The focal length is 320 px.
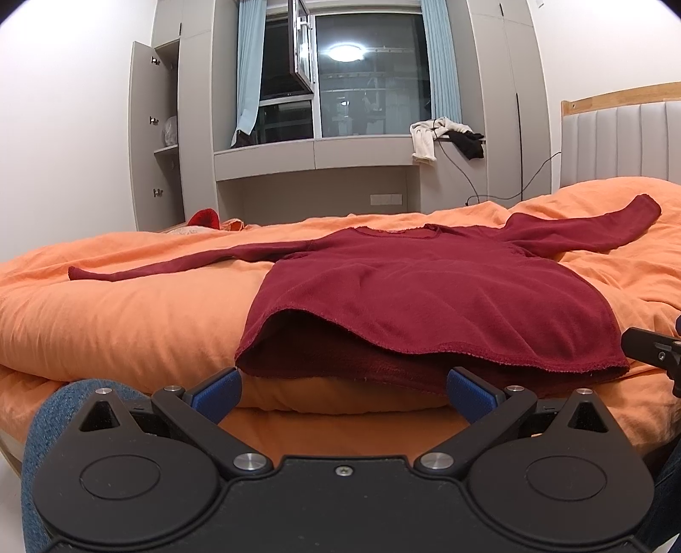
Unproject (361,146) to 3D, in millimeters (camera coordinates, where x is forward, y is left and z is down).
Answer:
(1891, -95, -951)

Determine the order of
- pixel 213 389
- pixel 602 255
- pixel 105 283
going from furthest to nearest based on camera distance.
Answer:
pixel 602 255, pixel 105 283, pixel 213 389

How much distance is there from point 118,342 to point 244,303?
137mm

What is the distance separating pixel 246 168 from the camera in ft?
6.426

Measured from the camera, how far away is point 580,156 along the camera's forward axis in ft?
3.966

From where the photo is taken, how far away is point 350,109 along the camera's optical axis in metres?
2.553

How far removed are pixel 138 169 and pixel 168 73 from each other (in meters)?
0.956

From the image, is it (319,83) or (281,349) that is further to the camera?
(319,83)

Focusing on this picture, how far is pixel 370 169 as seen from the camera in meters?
2.437

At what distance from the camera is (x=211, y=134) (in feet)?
6.095

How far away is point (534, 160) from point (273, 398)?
2.361 metres

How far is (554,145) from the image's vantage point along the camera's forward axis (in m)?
1.760

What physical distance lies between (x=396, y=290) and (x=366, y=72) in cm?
296.8

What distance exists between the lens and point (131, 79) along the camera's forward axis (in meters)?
1.471

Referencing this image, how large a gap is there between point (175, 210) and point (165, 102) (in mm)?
951

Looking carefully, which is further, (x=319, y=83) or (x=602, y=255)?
(x=319, y=83)

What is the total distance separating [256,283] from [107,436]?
29.9 centimetres

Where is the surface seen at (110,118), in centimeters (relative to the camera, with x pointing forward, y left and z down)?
(140.3, 154.6, -115.5)

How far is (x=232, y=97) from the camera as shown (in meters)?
2.086

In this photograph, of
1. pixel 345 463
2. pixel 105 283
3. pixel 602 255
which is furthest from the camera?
pixel 602 255

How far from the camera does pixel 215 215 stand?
1427 mm

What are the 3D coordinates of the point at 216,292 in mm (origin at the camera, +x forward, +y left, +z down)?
(315, 137, -1)

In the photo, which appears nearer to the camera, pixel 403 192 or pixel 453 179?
pixel 453 179
